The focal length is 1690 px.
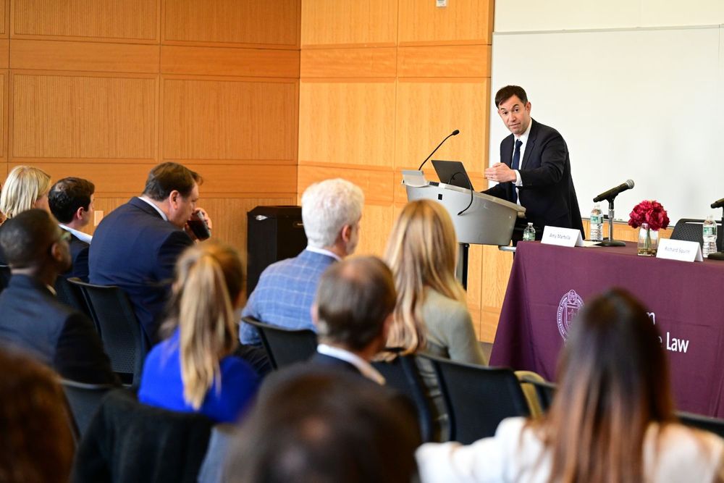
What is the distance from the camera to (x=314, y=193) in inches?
251

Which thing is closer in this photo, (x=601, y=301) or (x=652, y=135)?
(x=601, y=301)

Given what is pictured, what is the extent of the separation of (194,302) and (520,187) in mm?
6004

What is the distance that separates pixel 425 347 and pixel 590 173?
718cm

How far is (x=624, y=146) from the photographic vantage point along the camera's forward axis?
40.0ft

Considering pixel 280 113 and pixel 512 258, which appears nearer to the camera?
pixel 512 258

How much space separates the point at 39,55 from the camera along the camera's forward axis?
14.6 metres

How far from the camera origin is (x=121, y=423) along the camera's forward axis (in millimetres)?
3768

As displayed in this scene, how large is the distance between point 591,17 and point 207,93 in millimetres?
4539

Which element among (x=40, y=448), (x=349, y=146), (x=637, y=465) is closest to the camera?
(x=40, y=448)

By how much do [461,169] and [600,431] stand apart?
693 cm

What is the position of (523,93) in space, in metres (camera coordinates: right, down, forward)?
(1.00, -0.91, 10.42)

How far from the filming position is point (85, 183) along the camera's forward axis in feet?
28.6

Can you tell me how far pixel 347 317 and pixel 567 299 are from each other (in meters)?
4.64

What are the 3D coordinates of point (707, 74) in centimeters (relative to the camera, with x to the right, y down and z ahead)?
(231, -112, 1127)

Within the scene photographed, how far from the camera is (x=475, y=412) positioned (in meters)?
5.21

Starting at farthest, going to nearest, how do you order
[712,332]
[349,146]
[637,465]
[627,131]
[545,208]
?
[349,146] > [627,131] > [545,208] > [712,332] > [637,465]

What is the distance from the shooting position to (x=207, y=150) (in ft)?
51.6

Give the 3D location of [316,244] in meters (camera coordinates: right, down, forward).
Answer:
(-0.17, 0.01, 6.24)

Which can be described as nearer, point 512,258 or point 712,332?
point 712,332

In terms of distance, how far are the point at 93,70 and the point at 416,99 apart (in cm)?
292

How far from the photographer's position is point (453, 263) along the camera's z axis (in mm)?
5804

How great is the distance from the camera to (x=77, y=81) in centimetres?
1489
